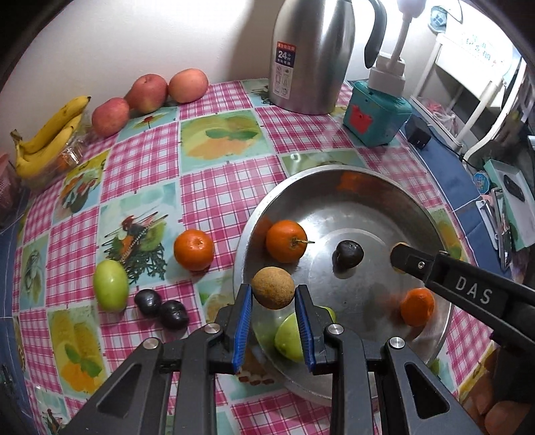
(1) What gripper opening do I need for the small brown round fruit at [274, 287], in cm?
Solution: approximately 2.5 cm
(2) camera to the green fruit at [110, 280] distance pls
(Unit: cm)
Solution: approximately 13.6 cm
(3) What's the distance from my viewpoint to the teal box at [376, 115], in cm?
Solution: approximately 21.7 cm
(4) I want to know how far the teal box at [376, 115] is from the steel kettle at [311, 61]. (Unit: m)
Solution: approximately 0.119 m
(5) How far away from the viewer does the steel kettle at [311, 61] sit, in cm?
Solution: approximately 20.6 cm
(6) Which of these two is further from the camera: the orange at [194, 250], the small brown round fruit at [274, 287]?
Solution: the orange
